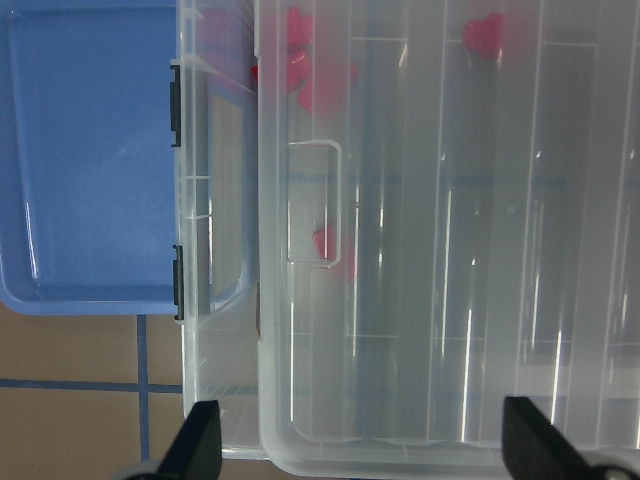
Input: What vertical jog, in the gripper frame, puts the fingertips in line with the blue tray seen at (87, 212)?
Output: It's 5.1 centimeters up in the gripper's frame.
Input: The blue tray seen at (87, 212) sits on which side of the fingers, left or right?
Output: Left, as far as I can tell.
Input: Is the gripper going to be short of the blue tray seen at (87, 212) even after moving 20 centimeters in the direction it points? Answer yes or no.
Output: yes
